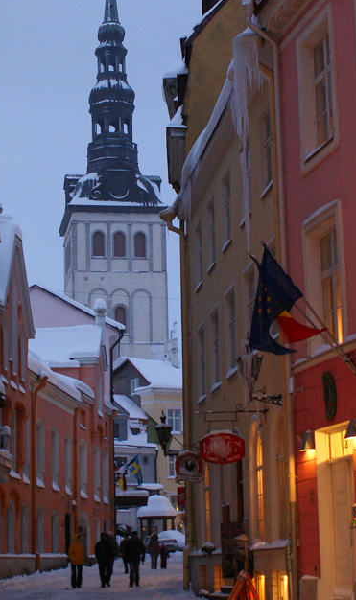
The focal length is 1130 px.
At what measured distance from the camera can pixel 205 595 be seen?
2256 cm

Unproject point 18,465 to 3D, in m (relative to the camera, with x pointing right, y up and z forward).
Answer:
(-5.88, -6.11, 41.66)

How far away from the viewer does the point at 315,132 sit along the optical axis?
17.9 meters

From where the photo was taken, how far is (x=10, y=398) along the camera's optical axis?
4037 cm

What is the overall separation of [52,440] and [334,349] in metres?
33.6

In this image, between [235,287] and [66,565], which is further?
[66,565]

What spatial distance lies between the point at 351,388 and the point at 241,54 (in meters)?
6.84

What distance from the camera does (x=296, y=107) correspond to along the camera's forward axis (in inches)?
722

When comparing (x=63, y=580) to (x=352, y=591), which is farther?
(x=63, y=580)

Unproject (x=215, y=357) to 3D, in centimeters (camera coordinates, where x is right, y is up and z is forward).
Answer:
(87, -133, 2646)

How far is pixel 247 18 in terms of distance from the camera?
1947cm

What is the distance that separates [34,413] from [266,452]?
25596mm

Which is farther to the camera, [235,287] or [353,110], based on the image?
[235,287]

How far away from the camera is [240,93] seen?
64.5 ft

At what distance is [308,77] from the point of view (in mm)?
18100

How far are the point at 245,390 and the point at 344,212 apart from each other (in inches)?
233

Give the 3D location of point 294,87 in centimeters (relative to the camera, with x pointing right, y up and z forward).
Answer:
(190, 347, 1853)

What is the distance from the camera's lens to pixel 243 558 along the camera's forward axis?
18664 mm

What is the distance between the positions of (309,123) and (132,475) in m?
62.5

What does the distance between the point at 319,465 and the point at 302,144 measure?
16.5ft

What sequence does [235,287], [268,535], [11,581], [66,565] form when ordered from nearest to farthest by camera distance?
[268,535], [235,287], [11,581], [66,565]

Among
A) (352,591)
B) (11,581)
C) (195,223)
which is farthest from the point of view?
(11,581)

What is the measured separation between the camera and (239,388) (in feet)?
76.2
